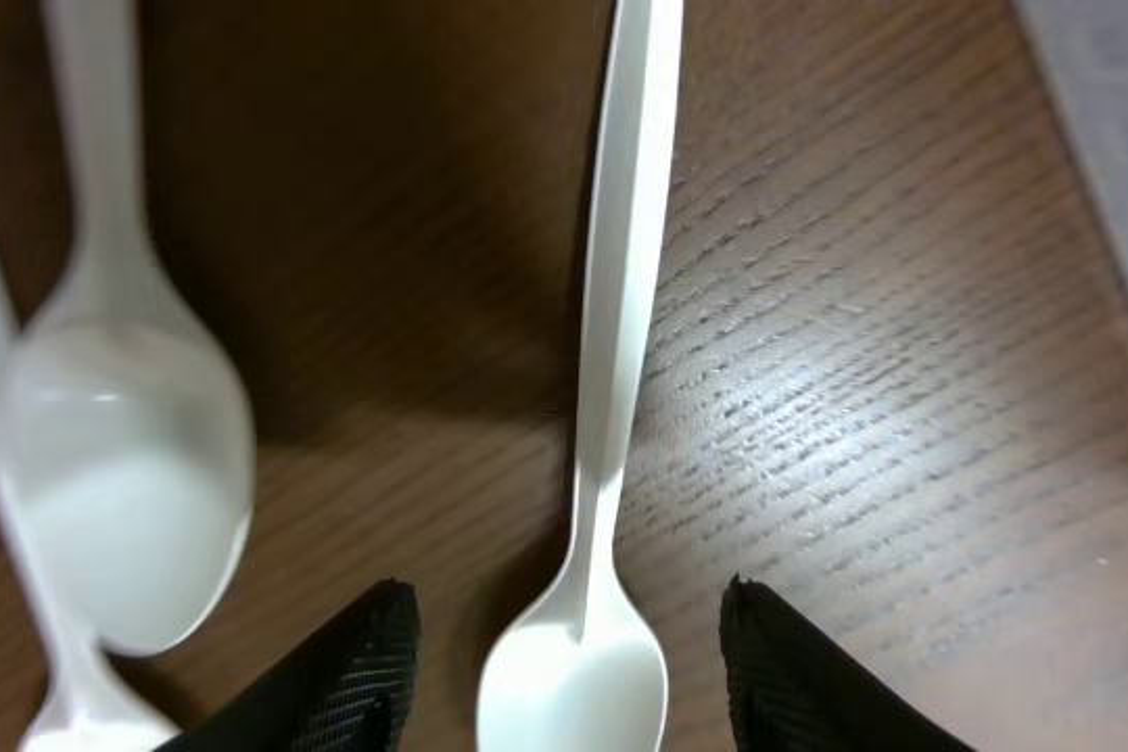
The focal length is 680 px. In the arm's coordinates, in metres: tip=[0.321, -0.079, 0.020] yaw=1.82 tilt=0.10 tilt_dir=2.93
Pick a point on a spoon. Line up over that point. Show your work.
Spoon: pixel (573, 690)
Where the gripper would land: (550, 500)
Gap right in the picture ≈ 0.005 m
Gap up in the picture ≈ -0.042 m
Picture right, in the arm's axes = (cos(yaw), sin(yaw)) = (cos(1.82), sin(1.82)) = (-0.247, 0.969)
Picture up, in the arm's axes = (-sin(yaw), cos(yaw)) = (-0.969, -0.247)
Move = gap right × picture right + gap up × picture up = 0.005 × (-0.247, 0.969) + (-0.042) × (-0.969, -0.247) = (0.039, 0.015) m
Target = tip + move = (0.321, -0.079) + (0.039, 0.015) = (0.360, -0.064) m
Distance to move = √(0.039² + 0.015²) = 0.042 m
Lined up before moving (within 0.02 m)? 0.042 ≥ 0.02, so no
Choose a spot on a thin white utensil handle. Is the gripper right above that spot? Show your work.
Thin white utensil handle: pixel (633, 155)
Where the gripper would land: (550, 500)
Gap right in the picture ≈ 0.012 m
Gap up in the picture ≈ 0.060 m
Picture right, in the arm's axes = (cos(yaw), sin(yaw)) = (cos(1.82), sin(1.82)) = (-0.247, 0.969)
Picture up, in the arm's axes = (-sin(yaw), cos(yaw)) = (-0.969, -0.247)
Move = gap right × picture right + gap up × picture up = 0.012 × (-0.247, 0.969) + 0.060 × (-0.969, -0.247) = (-0.061, -0.003) m
Target = tip + move = (0.321, -0.079) + (-0.061, -0.003) = (0.260, -0.082) m
Distance to move = √((-0.061)² + (-0.003)²) = 0.061 m
Lined up (within 0.02 m)? 0.061 ≥ 0.02, so no
